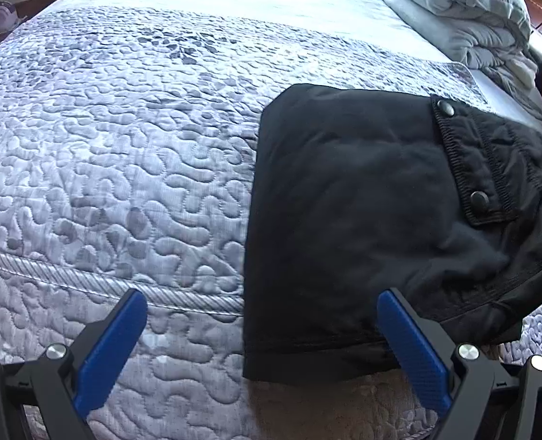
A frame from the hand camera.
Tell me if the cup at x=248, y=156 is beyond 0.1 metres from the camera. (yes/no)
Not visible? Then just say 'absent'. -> absent
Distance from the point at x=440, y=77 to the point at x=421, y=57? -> 0.115 metres.
